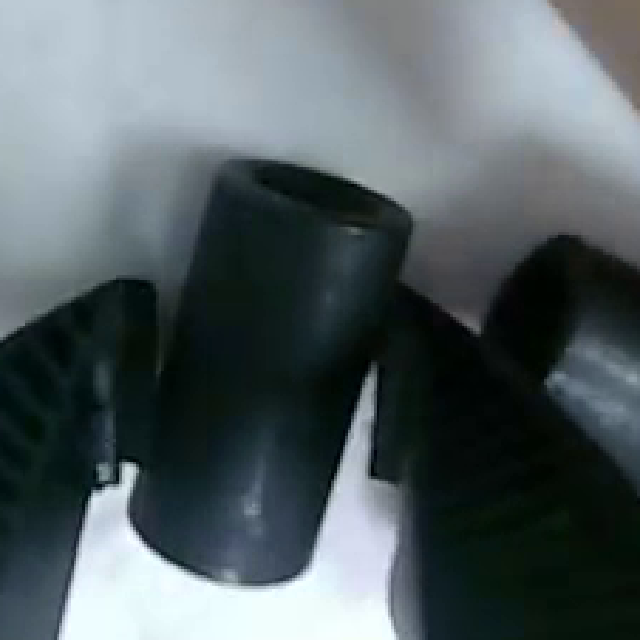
the black sleeve at (x=278, y=287) width, estimated	19 mm
estimated depth of the black sleeve at (x=278, y=287)	121 mm
true length of the black sleeve at (x=278, y=287)	44 mm
